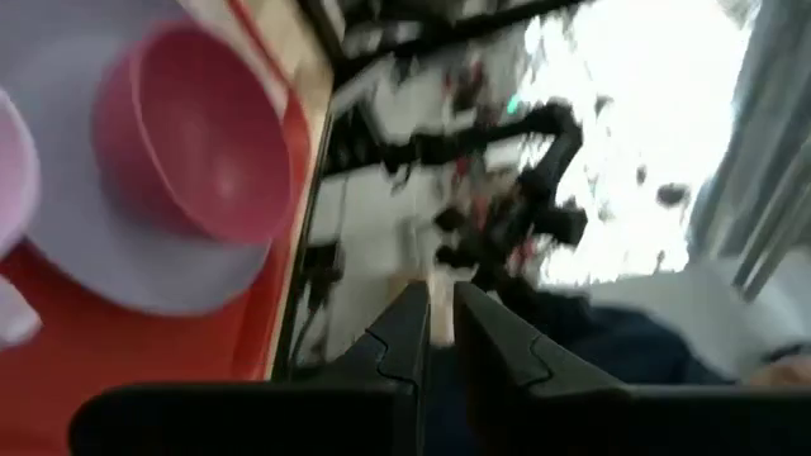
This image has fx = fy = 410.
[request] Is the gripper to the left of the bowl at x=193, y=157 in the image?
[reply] No.
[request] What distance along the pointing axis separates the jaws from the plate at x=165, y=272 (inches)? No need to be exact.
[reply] 7 in.
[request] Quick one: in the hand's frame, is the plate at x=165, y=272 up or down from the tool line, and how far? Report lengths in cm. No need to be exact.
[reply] Down 8 cm.
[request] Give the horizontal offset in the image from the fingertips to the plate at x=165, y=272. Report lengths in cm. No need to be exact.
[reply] Left 19 cm.
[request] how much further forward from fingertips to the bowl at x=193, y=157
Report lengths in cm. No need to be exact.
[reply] 23 cm.
